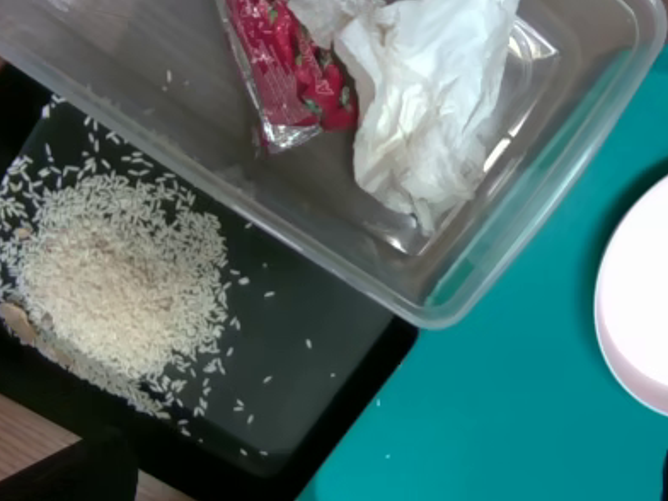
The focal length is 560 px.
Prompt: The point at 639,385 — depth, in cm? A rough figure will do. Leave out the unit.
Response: 36

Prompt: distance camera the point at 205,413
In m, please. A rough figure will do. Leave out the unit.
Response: 0.39

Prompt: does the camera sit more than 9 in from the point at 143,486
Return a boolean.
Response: true

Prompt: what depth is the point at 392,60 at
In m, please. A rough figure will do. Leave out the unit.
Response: 0.29

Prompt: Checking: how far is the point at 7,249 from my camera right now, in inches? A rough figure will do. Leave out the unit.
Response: 15

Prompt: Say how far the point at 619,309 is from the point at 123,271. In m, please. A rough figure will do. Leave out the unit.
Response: 0.33

